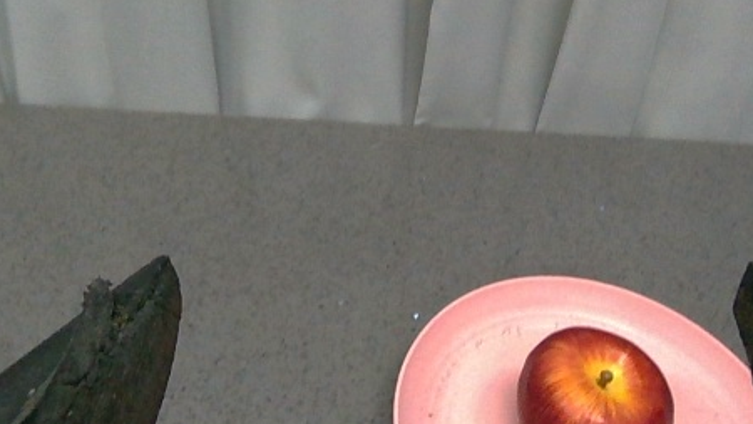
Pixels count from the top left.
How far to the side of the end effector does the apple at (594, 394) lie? Right: 3.7 inches.
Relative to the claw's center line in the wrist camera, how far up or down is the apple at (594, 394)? Down: 8.1 inches.
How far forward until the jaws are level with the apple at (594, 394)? 6.1 inches.
